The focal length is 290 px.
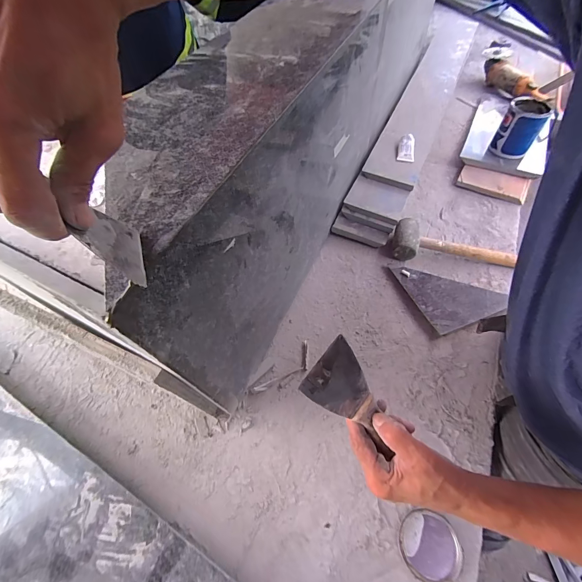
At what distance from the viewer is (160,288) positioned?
0.844 ft

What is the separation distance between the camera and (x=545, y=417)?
0.372 meters

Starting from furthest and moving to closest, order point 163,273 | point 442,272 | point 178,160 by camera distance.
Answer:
1. point 442,272
2. point 178,160
3. point 163,273

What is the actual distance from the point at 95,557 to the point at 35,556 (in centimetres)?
9.0

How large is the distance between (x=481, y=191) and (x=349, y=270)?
48.2cm

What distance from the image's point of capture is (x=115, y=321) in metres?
0.223

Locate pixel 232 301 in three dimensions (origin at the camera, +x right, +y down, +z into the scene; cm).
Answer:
(-7.8, 1.4, 39.2)

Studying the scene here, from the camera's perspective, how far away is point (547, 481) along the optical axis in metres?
0.447

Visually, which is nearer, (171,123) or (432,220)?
(171,123)

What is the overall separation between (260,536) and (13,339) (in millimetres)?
701

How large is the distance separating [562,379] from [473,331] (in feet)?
1.194

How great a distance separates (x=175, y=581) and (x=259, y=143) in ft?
1.922

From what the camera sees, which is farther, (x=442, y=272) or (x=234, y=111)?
(x=442, y=272)

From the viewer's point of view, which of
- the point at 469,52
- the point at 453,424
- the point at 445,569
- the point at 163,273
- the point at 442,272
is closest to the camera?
the point at 163,273

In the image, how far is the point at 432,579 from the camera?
42.8 cm

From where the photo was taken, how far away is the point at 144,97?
1.302 ft

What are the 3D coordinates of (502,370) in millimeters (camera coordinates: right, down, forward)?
(361, 136, 501)

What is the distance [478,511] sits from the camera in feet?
0.949

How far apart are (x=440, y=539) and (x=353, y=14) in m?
0.878

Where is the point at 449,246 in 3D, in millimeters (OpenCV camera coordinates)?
(390, -109, 723)

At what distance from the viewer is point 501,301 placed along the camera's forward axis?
64.9 cm

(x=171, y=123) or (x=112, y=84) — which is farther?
(x=171, y=123)

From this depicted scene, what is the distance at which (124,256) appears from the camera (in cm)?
22.4
